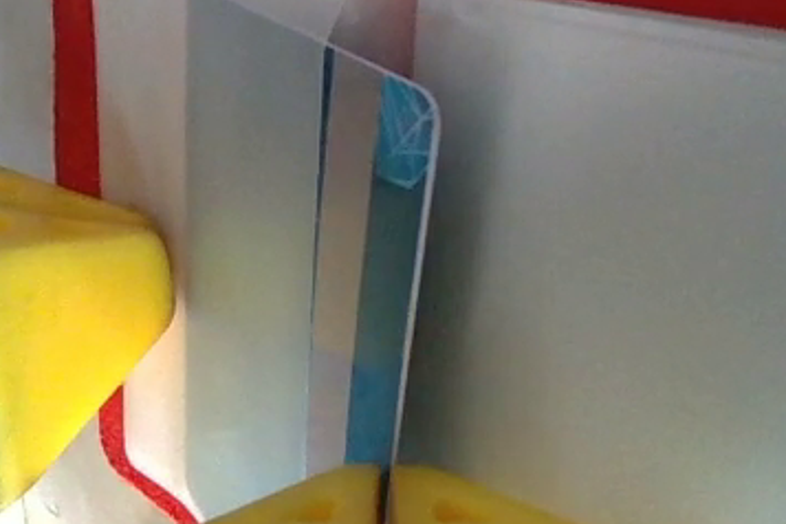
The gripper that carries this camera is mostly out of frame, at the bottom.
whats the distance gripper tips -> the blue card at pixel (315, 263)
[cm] Around 3.0 cm.
